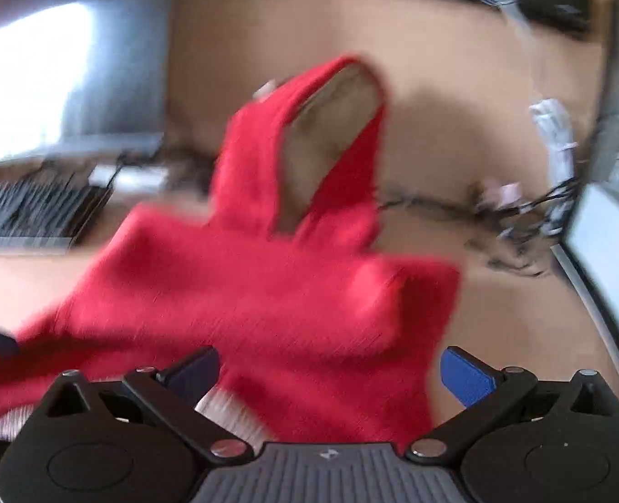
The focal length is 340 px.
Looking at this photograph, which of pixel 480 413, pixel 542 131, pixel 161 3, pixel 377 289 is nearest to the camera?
pixel 480 413

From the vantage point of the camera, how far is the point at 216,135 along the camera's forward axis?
1.540 feet

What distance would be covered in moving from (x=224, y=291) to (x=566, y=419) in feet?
0.698

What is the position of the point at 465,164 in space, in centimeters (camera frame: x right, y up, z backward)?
(20.1, 11.7, -40.3)

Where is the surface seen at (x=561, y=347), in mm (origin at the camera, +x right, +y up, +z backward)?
(224, -83, -234)

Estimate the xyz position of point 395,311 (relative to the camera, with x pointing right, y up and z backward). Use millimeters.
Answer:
(51, -35, -197)

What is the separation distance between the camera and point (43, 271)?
0.302 metres

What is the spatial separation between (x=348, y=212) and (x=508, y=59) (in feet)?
0.942

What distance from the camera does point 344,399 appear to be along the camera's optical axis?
179mm

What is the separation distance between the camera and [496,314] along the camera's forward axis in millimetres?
278

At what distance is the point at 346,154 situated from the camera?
0.338 metres

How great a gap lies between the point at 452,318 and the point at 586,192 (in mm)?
234

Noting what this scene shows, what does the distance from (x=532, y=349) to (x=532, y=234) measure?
0.650 ft

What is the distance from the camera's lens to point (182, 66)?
0.424 m

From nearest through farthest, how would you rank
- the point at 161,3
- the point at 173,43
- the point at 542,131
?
the point at 161,3 < the point at 542,131 < the point at 173,43

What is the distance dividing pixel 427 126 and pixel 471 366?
0.368 meters

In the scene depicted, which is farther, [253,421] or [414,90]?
[414,90]

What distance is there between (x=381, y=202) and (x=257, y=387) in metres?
0.306

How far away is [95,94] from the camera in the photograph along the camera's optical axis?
34.3 cm

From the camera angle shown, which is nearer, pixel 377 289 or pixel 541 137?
pixel 377 289

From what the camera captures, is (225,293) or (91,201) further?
(91,201)

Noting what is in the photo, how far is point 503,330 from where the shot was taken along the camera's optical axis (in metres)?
0.261

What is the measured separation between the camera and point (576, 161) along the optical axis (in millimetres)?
327
